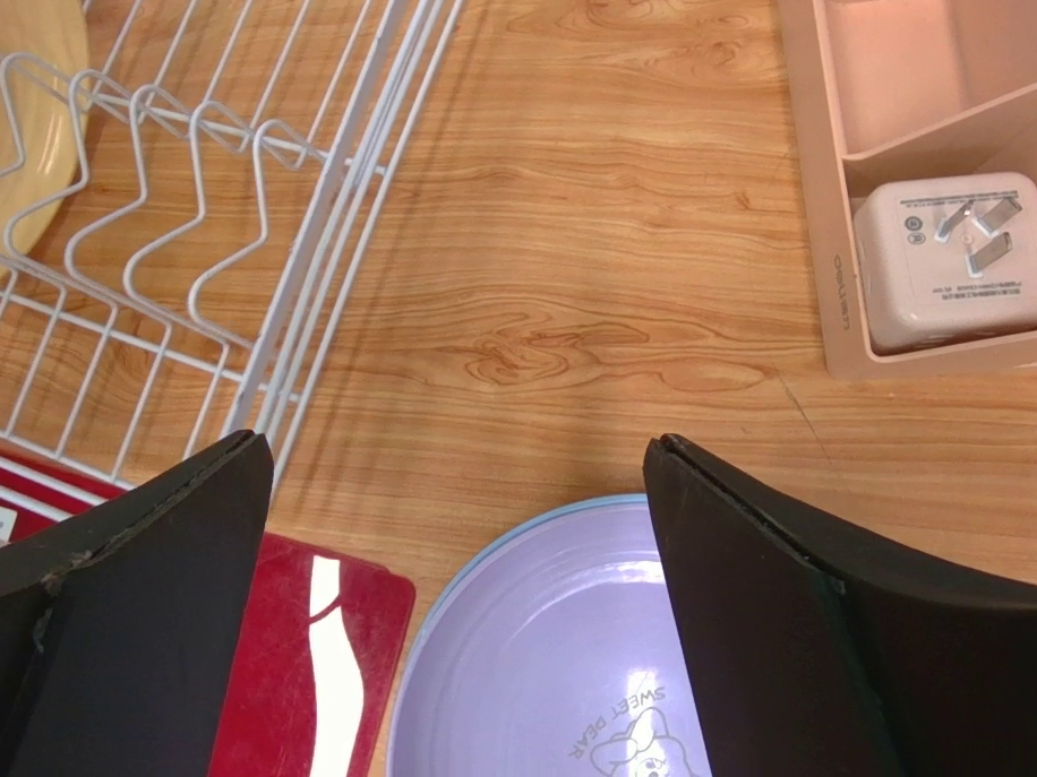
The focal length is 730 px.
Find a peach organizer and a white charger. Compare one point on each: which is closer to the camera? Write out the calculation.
Peach organizer: pixel (949, 79), depth ≈ 30.2 cm
White charger: pixel (954, 243), depth ≈ 25.5 cm
Depths: 25.5 < 30.2
Closer to the camera: white charger
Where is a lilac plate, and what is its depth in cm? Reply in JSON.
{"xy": [547, 688], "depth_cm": 29.2}
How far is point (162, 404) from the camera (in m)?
0.352
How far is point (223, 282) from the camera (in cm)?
36.1
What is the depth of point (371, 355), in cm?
34.3
